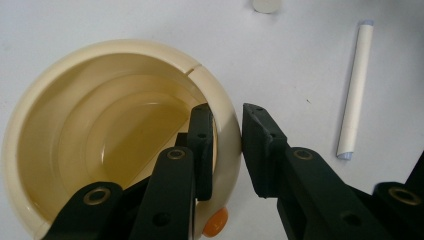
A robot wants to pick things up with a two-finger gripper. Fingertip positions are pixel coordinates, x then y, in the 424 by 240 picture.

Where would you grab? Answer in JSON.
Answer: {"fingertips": [[338, 80], [368, 90]]}

